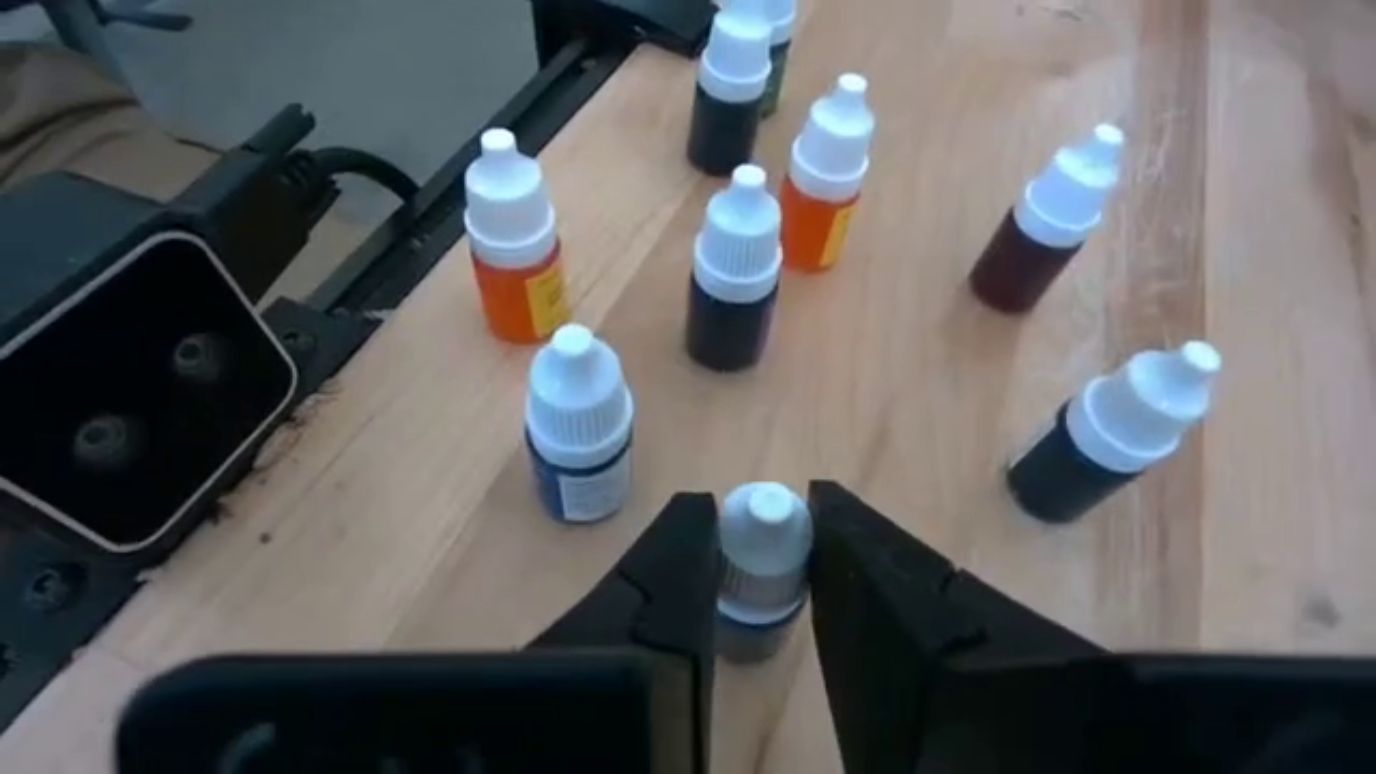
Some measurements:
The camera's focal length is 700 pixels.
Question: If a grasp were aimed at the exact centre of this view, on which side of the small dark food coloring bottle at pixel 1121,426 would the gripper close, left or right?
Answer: left

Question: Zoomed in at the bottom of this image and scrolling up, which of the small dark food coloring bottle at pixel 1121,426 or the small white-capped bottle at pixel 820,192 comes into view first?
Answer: the small dark food coloring bottle

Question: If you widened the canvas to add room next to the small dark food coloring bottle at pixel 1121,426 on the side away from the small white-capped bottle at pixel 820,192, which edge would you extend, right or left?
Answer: right

